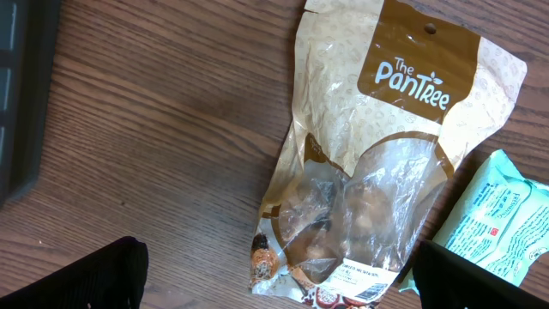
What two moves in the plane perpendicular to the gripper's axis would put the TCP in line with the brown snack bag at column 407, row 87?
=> 7.8 cm right and 3.7 cm up
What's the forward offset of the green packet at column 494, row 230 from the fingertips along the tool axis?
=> 7.8 cm
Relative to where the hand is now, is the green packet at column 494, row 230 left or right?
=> right
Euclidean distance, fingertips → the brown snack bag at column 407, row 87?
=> 12.6 cm
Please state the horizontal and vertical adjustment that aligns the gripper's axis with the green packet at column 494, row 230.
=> 15.3 cm right and 5.9 cm down
